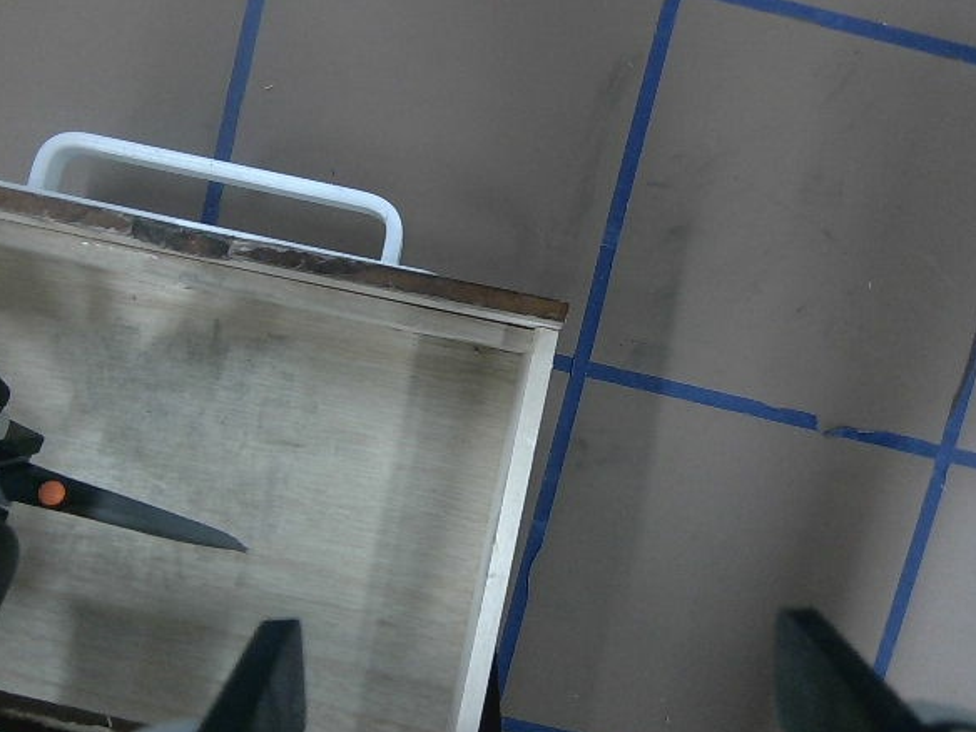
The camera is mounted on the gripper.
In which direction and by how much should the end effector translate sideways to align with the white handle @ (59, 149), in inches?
About 7.9 inches to the left, I think.

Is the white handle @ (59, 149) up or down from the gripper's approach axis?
It's up.

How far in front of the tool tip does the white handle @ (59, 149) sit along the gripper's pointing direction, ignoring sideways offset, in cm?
About 20.3 centimetres.

